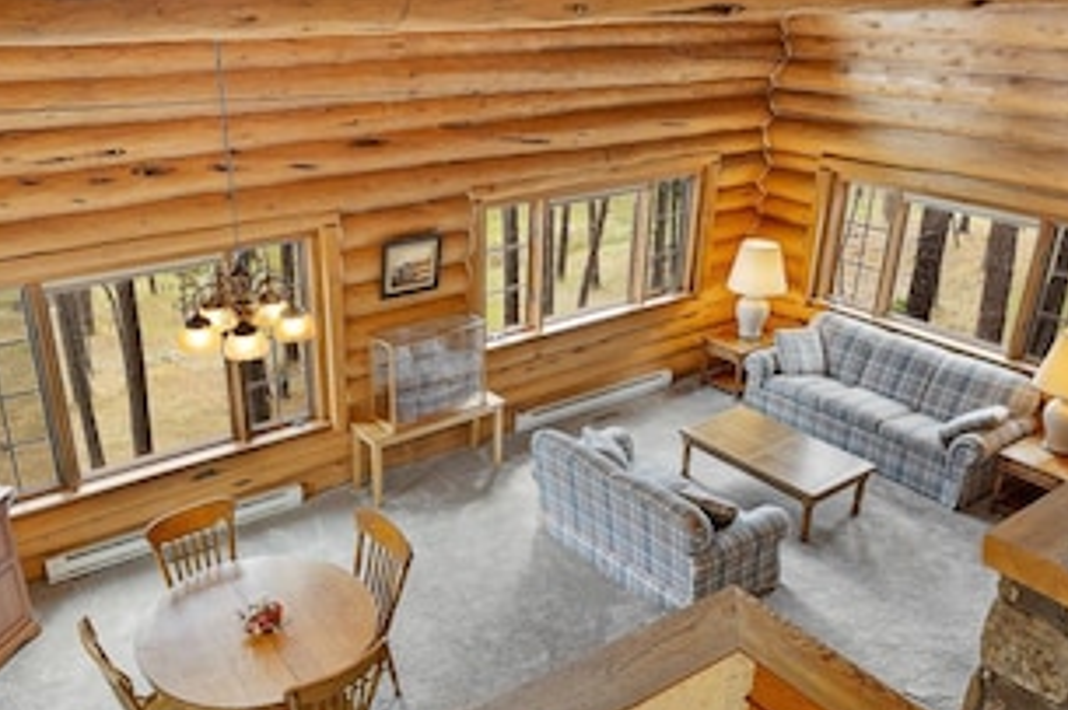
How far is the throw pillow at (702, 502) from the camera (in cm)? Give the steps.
Endpoints: (679, 479), (730, 527)
Actual size ≈ 36.1 cm
Size in the image = √((730 − 679)² + (527 − 479)²) = 70 px
Focal length ≈ 970 px
Distance = focal length × actual size / size in the image = 970 × 36.1 / 70 = 500.2 cm
